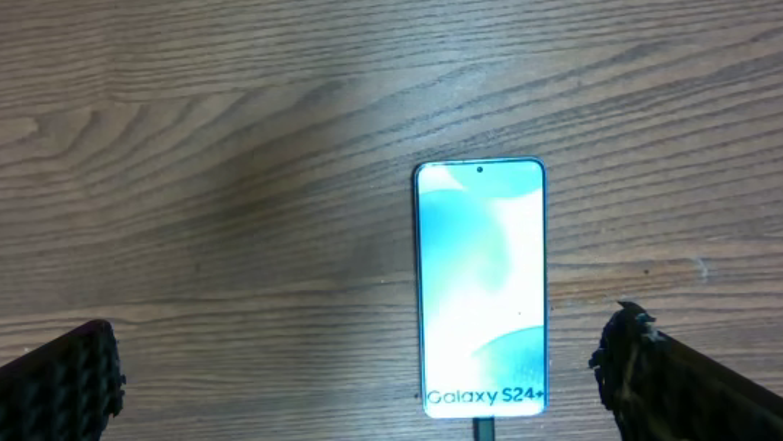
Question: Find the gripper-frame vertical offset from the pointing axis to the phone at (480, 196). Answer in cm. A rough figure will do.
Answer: 6 down

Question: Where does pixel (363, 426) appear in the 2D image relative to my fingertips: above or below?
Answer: below

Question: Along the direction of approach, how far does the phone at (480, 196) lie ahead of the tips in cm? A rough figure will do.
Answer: 17

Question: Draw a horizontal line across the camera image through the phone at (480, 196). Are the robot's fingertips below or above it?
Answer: below

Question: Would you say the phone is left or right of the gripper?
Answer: right

